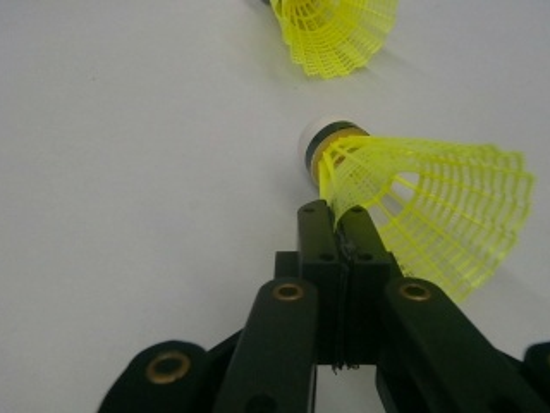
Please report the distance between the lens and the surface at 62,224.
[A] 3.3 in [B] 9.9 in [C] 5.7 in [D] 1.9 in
C
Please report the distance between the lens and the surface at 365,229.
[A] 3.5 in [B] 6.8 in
A
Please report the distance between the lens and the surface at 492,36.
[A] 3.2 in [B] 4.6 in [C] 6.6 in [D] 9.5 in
D
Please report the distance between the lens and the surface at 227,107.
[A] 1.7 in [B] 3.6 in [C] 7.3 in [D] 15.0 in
C
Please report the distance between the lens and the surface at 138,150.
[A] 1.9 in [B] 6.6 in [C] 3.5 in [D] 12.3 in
B
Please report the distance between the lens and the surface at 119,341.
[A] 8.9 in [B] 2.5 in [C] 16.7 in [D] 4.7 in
D
